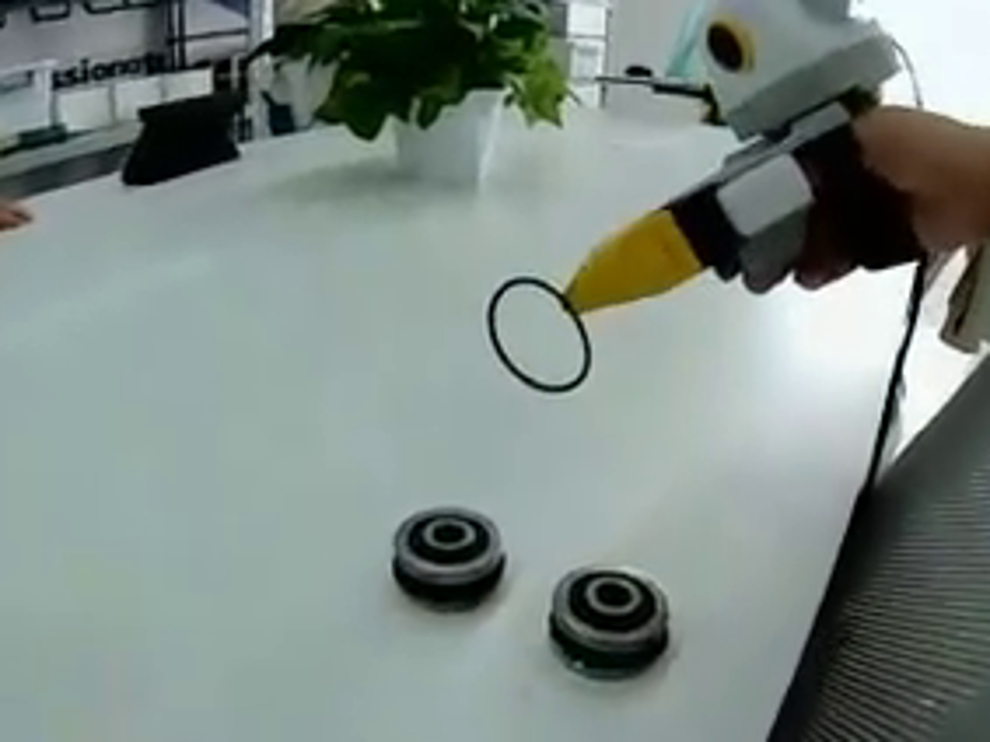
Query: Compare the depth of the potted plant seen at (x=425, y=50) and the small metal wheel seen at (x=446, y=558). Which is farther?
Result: the potted plant
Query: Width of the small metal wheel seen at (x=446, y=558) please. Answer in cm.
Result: 4.2 centimeters
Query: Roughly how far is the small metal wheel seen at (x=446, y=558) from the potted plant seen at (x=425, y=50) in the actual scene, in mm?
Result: 770 millimeters
